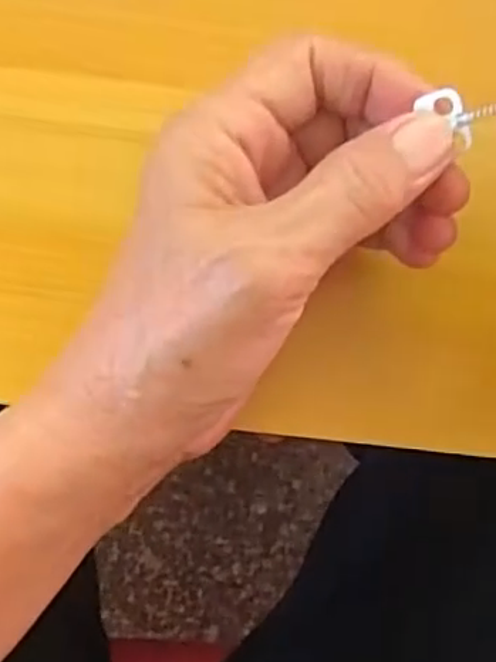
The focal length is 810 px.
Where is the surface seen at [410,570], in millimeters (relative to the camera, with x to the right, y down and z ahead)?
(79, 118, 400)

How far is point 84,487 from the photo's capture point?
0.217m

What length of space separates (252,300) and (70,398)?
0.057 m

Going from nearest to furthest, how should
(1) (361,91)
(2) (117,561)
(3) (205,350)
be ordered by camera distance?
1. (3) (205,350)
2. (1) (361,91)
3. (2) (117,561)

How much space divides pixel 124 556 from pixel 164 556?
39 mm

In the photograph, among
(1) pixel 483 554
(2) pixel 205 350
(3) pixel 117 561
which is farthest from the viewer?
(3) pixel 117 561

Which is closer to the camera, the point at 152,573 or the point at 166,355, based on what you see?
the point at 166,355

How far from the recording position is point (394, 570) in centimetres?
40.0

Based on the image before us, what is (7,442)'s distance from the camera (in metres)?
0.216

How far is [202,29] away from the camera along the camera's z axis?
0.288 meters

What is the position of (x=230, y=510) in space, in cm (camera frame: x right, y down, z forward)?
(-1.7, 17.7, 78.9)

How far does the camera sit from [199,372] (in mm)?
205

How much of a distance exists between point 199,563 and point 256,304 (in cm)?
63.0

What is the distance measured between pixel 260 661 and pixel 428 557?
0.100 meters

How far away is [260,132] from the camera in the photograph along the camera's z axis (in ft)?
0.720

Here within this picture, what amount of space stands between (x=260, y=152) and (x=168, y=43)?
0.300 feet

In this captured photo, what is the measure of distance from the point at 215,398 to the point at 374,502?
0.226m

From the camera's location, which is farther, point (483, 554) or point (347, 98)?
point (483, 554)

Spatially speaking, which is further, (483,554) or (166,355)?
(483,554)

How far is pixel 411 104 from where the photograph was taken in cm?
22.2

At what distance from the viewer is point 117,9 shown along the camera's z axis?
284 mm

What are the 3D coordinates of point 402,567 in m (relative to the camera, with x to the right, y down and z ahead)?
(0.076, 0.117, 0.400)

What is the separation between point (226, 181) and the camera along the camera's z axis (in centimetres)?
21.2
